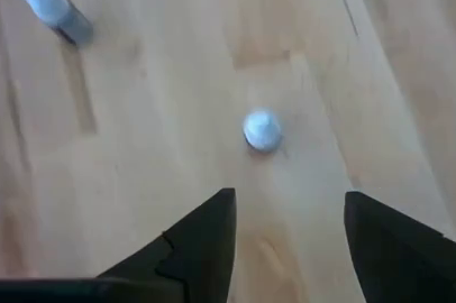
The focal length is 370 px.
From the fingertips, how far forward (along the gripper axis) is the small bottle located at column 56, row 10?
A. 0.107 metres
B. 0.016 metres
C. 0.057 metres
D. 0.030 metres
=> A
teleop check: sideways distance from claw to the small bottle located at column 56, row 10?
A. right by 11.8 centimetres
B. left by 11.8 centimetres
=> B
